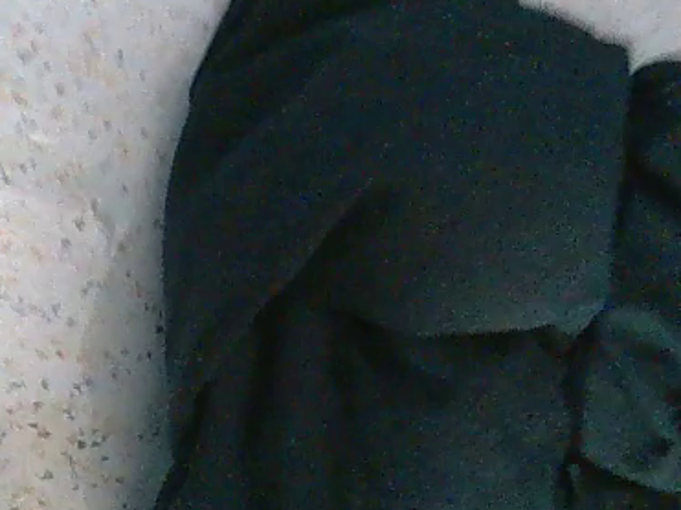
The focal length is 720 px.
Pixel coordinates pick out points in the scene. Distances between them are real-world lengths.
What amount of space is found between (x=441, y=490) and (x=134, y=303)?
0.100m

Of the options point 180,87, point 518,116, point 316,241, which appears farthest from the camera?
point 180,87

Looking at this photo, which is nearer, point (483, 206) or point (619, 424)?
point (483, 206)

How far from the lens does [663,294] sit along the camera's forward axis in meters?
0.214

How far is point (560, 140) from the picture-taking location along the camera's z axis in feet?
0.659

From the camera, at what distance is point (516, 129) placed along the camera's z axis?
0.197 m

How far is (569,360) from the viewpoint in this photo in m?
0.207

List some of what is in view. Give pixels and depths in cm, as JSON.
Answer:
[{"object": "t-shirt", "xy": [410, 340], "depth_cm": 18.6}]

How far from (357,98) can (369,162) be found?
0.021m

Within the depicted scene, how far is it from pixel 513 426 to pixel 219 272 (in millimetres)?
86

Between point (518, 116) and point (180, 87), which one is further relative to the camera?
point (180, 87)

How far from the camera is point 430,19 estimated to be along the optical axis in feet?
0.697

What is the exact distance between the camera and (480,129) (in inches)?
7.59

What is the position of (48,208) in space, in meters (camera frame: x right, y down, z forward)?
(-0.081, -0.013, 0.193)

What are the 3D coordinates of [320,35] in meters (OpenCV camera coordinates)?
(-0.006, -0.063, 0.209)

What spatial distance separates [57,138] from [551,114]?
137 mm

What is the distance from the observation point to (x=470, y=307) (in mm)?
185

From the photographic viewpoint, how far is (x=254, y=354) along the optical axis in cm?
18.2
